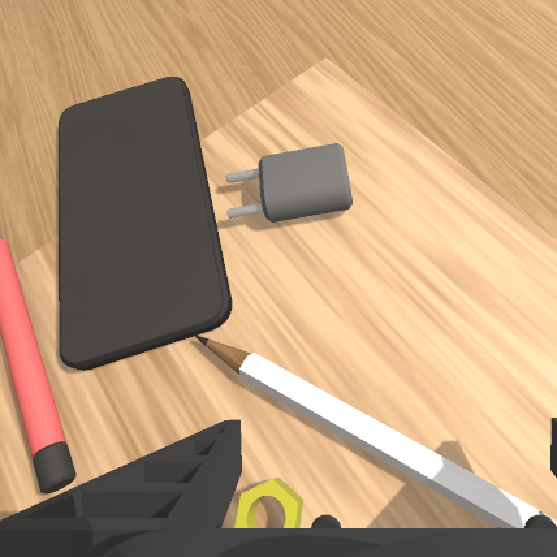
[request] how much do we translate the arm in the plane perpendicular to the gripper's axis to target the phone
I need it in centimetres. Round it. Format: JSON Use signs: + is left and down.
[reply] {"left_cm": 11, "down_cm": -6}
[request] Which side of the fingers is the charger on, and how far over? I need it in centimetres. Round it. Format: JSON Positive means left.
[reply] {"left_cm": 3}
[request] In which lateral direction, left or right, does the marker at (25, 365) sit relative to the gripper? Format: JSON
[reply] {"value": "left"}
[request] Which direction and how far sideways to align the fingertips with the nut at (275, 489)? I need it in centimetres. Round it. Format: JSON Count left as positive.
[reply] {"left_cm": 4}
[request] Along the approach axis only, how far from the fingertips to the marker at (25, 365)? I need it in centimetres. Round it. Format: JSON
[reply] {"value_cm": 4}
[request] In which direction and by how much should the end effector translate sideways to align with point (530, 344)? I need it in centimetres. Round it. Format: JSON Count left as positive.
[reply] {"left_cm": -6}
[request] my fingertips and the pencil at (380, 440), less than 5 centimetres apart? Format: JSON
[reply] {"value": true}
